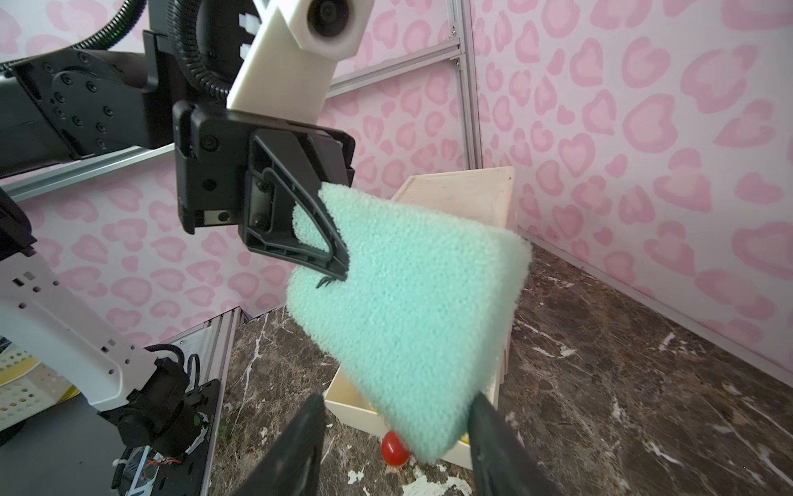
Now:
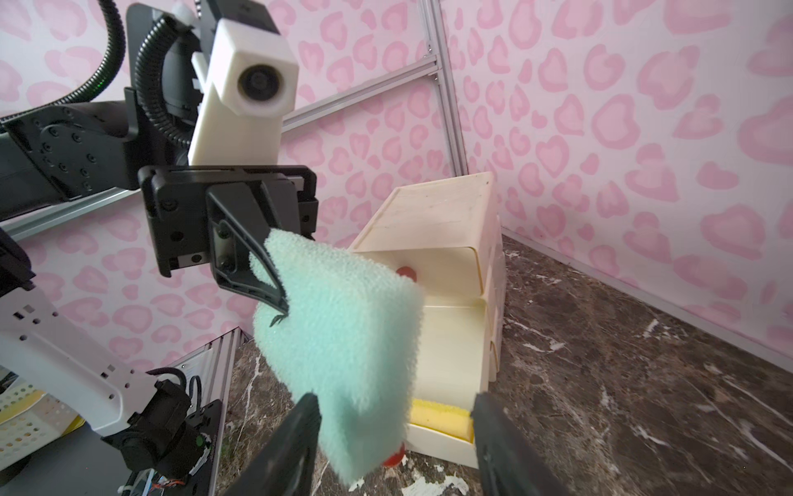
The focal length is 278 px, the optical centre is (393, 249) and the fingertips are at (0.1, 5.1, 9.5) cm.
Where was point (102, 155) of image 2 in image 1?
[119, 108]
